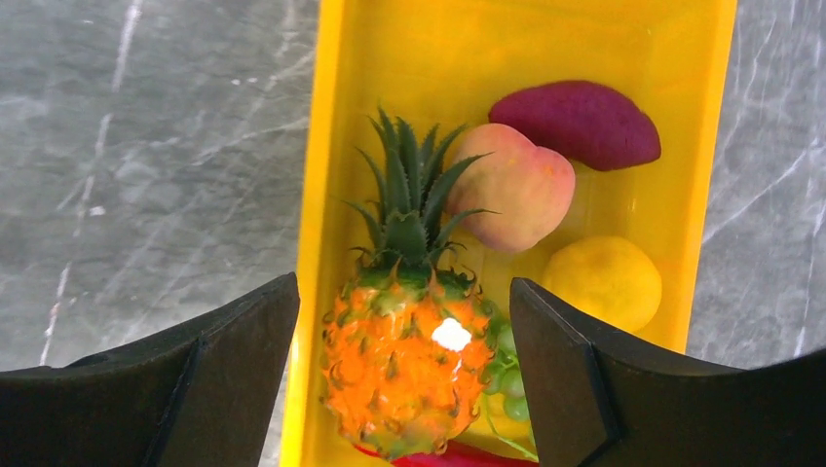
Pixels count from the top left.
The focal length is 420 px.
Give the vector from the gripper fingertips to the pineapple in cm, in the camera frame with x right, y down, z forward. (0.0, 3.6, 5.8)
